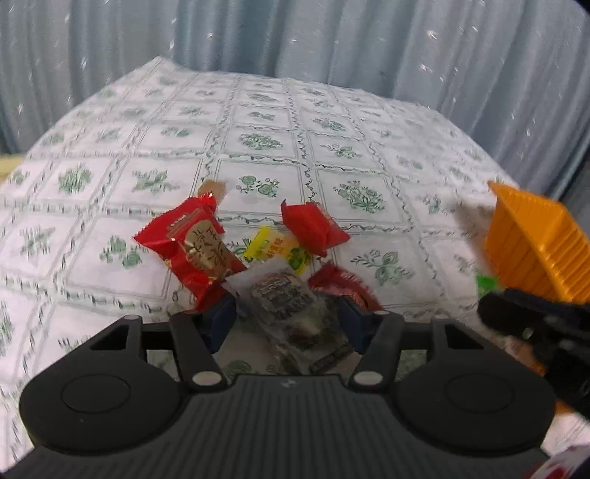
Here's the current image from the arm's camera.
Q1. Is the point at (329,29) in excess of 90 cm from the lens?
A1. no

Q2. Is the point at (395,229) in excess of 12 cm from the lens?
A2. yes

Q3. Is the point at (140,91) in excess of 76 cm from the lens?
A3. no

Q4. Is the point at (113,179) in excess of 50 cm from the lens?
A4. no

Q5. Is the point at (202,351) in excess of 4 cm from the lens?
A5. yes

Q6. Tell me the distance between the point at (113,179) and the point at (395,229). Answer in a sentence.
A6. In the real scene, the point at (113,179) and the point at (395,229) are separated by 283 mm, point to point.

